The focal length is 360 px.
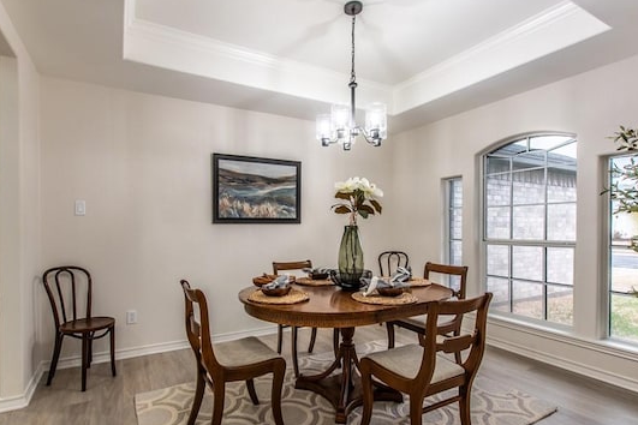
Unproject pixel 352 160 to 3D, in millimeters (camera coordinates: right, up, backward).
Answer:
(418, 665, -4608)

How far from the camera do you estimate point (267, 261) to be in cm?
394

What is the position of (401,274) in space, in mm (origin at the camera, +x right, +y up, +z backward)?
(568, -432, -2496)

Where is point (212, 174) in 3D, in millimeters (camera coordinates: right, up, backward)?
(-1114, 389, -3623)

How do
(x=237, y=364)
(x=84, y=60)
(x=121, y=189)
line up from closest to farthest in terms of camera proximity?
(x=237, y=364) → (x=84, y=60) → (x=121, y=189)

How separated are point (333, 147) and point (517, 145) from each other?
196 centimetres

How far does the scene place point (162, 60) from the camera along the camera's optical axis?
2.84 metres

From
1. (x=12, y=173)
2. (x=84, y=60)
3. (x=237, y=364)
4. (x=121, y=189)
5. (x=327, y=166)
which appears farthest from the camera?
(x=327, y=166)

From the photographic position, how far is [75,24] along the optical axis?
2.21m

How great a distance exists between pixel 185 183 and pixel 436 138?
2.93m

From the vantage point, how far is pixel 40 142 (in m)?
2.86

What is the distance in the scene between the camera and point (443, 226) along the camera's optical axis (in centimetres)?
434

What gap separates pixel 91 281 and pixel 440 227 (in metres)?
3.71

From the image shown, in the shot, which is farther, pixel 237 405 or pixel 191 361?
pixel 191 361

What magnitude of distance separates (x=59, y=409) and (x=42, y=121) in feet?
7.44

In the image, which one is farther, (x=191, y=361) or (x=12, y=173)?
(x=191, y=361)

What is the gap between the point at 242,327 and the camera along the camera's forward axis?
3768 mm

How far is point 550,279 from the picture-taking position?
3415 mm

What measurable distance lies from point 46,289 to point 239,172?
1997 mm

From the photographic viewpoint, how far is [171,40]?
114 inches

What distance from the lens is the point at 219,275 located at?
3647mm

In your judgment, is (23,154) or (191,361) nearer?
(23,154)

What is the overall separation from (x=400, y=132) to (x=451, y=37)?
1.81 m
